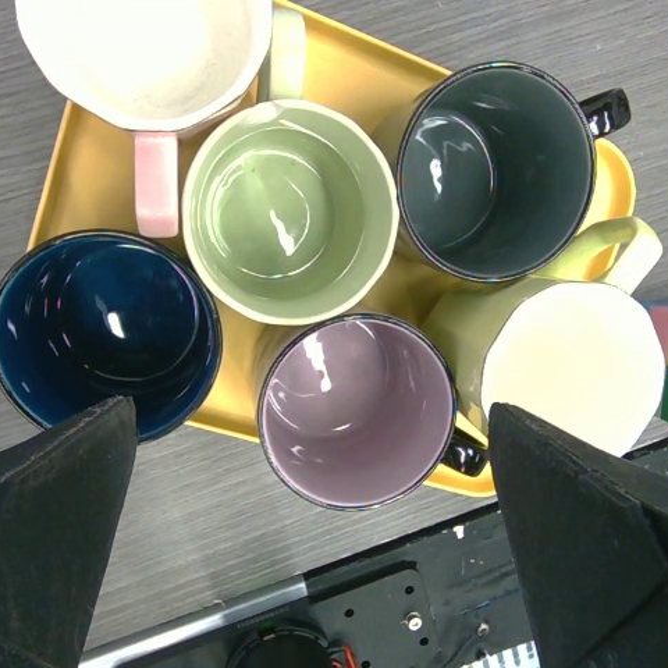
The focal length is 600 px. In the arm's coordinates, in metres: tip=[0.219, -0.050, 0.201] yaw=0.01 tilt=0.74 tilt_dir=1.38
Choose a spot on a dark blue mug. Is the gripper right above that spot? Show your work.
Dark blue mug: pixel (105, 327)
Going straight down, the gripper lands at: (254, 318)
Gap right in the image ≈ -0.078 m
Gap up in the image ≈ -0.002 m
Image right, in the arm's axes = (cos(yaw), sin(yaw)) = (cos(0.01), sin(0.01)) = (1.000, 0.010)
Image up, in the arm's axes = (-sin(yaw), cos(yaw)) = (-0.010, 1.000)
Move = gap right * image right + gap up * image up = -0.078 * (1.000, 0.010) + (-0.002) * (-0.010, 1.000) = (-0.078, -0.003) m
Goal = tip + move = (0.219, -0.050) + (-0.078, -0.003) = (0.141, -0.053) m
Distance to move = sqrt((-0.078)^2 + (-0.003)^2) = 0.078 m
Lined up (within 0.02 m)? 0.078 >= 0.02, so no
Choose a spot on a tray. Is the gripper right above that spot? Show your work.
Tray: pixel (355, 63)
Going straight down, the gripper lands at: (254, 318)
Gap right in the image ≈ 0.055 m
Gap up in the image ≈ 0.134 m
Image right, in the arm's axes = (cos(yaw), sin(yaw)) = (cos(0.01), sin(0.01)) = (1.000, 0.010)
Image up, in the arm's axes = (-sin(yaw), cos(yaw)) = (-0.010, 1.000)
Move = gap right * image right + gap up * image up = 0.055 * (1.000, 0.010) + 0.134 * (-0.010, 1.000) = (0.054, 0.135) m
Goal = tip + move = (0.219, -0.050) + (0.054, 0.135) = (0.273, 0.085) m
Distance to move = sqrt(0.054^2 + 0.135^2) = 0.145 m
Lined up (within 0.02 m)? 0.145 >= 0.02, so no
